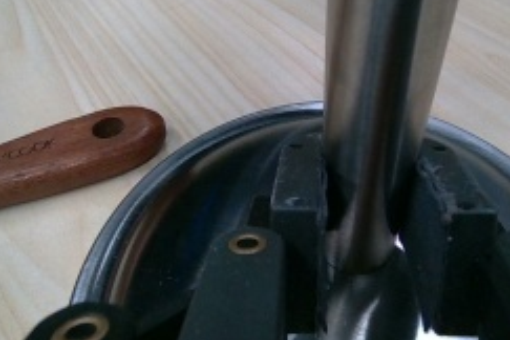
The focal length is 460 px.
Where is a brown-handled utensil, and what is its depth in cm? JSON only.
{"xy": [85, 150], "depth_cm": 14.3}
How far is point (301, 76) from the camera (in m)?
0.19
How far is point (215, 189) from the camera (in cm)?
13.3
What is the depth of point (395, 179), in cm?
8.1
